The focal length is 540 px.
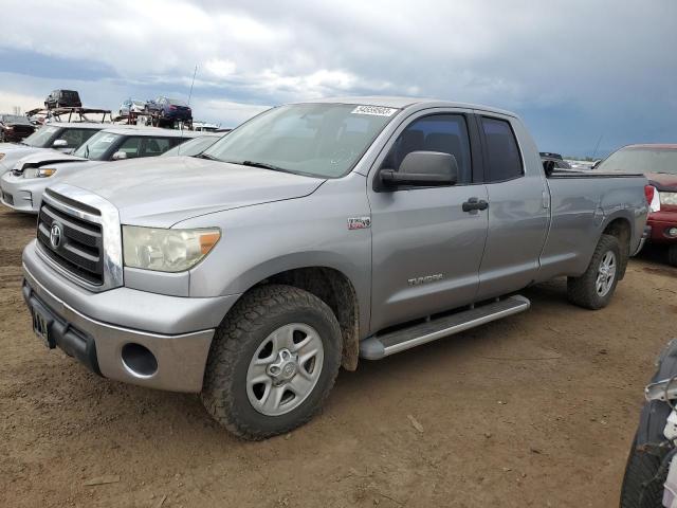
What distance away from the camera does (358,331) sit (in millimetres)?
3076

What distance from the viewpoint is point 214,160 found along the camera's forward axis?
3.59 m

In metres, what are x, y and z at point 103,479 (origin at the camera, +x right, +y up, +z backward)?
(-1.05, -1.01, -2.43)

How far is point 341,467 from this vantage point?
8.59 feet

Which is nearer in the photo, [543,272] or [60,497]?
[60,497]

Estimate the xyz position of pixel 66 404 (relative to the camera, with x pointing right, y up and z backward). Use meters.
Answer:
(-1.51, -0.83, -3.01)

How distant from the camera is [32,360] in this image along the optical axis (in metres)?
3.51

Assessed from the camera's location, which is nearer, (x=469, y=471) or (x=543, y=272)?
(x=469, y=471)

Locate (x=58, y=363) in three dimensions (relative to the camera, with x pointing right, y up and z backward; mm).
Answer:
(-1792, -701, -3480)

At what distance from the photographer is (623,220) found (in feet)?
17.9

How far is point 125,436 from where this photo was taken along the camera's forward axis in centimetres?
277

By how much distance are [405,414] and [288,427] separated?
2.41 feet

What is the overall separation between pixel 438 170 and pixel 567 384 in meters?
1.85

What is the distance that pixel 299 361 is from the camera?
9.06 feet

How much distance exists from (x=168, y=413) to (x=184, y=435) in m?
0.25

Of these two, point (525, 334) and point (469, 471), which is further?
point (525, 334)

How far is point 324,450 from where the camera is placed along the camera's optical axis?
2.75 m

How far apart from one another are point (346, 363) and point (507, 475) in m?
1.04

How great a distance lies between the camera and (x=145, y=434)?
280 centimetres

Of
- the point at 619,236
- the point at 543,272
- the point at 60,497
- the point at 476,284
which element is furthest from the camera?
the point at 619,236

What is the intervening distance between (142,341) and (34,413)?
3.62 feet

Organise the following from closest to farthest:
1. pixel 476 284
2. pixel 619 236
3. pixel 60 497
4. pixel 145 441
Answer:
pixel 60 497 → pixel 145 441 → pixel 476 284 → pixel 619 236

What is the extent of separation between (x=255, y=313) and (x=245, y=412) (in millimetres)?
488
